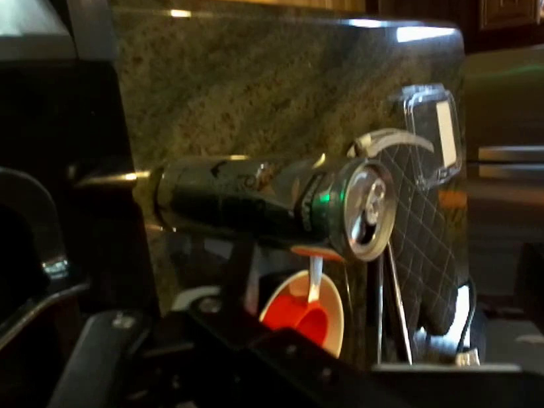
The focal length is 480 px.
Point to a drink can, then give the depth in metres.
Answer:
[257,198], 0.272 metres

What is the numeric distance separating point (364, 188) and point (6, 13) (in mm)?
210

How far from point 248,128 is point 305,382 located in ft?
1.091

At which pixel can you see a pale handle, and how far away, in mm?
(316, 278), 368 mm

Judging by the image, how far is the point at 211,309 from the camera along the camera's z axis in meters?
0.114

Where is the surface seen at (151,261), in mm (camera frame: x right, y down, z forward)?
(-82, 39, 335)

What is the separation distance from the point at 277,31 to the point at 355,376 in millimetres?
378

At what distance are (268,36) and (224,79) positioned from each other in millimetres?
64

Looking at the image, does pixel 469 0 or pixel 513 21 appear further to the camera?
pixel 469 0

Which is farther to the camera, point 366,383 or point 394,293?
point 394,293

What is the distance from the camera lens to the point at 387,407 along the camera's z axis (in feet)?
0.240

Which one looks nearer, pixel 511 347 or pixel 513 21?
pixel 511 347

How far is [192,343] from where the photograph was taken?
0.111 metres

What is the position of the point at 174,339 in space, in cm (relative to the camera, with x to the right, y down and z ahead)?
(-2.2, 3.1, 11.2)

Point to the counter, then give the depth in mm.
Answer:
(252, 93), 402 mm

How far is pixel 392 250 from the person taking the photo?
1.772 ft

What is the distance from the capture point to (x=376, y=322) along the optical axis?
1.699 ft

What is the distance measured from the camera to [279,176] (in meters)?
0.273

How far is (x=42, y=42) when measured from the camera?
0.909ft

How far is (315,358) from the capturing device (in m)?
0.089

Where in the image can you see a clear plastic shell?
(444,133)
